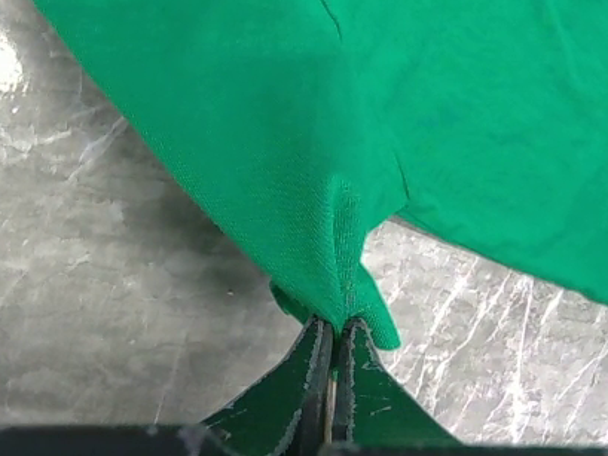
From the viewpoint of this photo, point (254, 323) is 27.5 centimeters away.
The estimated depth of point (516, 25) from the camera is 34.4 centimeters.
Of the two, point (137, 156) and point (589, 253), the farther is point (589, 253).
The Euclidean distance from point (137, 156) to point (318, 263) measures 11.8 centimeters.
